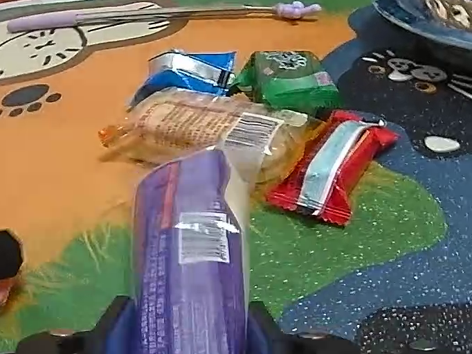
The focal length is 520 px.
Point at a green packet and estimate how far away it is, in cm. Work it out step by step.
Position in the image: (287, 77)
Endpoints: (249, 72), (336, 88)
Apparent size = √((336 − 249)² + (88 − 72)²) = 88 px
Physical size ≈ 4.4 cm
Distance = focal length × physical size / apparent size = 520 × 4.4 / 88 = 26.0 cm
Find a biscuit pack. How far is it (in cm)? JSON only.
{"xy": [207, 129], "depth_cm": 23.0}
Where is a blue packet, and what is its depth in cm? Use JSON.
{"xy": [190, 70], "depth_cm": 28.0}
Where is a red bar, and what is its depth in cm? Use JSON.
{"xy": [336, 167], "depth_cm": 20.2}
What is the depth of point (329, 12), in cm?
37.9
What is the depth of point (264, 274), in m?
0.190
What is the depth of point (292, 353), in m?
0.094
